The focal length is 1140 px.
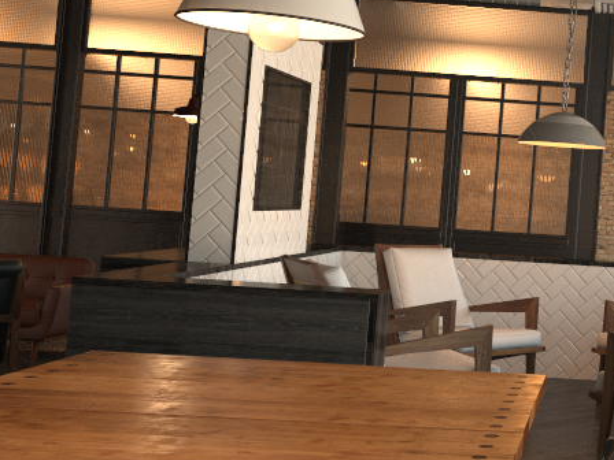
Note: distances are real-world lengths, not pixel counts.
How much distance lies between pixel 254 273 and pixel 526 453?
1769mm

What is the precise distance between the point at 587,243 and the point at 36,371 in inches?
247

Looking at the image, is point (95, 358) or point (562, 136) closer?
point (95, 358)

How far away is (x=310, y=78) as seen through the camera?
713 centimetres

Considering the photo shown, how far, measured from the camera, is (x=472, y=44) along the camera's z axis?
8.80 metres

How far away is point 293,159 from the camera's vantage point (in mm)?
6980

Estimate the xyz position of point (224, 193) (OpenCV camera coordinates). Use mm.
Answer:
(-376, -184, 6107)

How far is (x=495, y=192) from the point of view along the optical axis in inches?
386

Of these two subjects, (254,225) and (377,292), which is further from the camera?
(254,225)

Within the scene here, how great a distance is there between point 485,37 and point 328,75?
48.1 inches

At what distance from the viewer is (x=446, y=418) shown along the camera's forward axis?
7.84 feet

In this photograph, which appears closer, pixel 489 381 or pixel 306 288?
pixel 489 381

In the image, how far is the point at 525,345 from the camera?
22.5 feet

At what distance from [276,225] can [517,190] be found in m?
3.58

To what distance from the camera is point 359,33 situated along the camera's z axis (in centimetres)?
246

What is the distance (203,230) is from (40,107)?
16.5 feet

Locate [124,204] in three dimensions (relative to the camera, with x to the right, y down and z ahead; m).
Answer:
(-1.43, -0.23, 10.61)

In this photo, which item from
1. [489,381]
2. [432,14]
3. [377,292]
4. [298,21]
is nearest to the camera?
[298,21]

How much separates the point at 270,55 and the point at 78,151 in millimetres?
4624

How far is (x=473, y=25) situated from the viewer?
8796 mm

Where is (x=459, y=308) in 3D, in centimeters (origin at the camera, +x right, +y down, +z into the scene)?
(93, 50, 731)

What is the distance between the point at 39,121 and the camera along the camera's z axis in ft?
35.3

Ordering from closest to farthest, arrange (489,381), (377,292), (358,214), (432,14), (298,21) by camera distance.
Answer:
(298,21) < (489,381) < (377,292) < (432,14) < (358,214)
